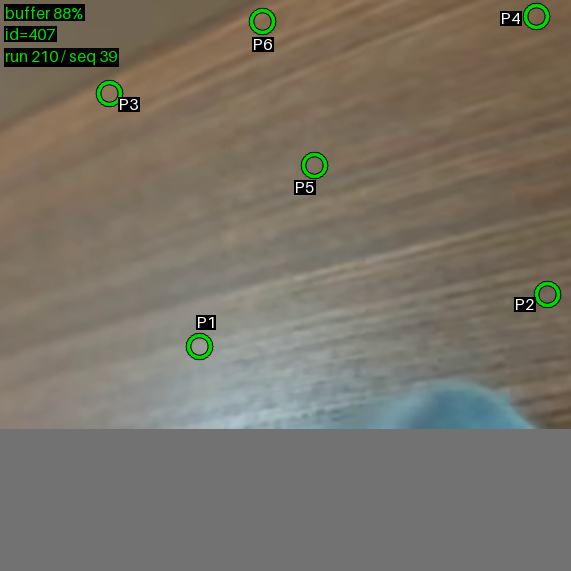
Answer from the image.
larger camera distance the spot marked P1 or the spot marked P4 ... spot marked P1
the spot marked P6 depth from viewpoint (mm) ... 247
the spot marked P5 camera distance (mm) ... 221
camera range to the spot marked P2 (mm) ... 174
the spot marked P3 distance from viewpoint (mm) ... 281
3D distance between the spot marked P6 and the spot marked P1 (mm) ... 108
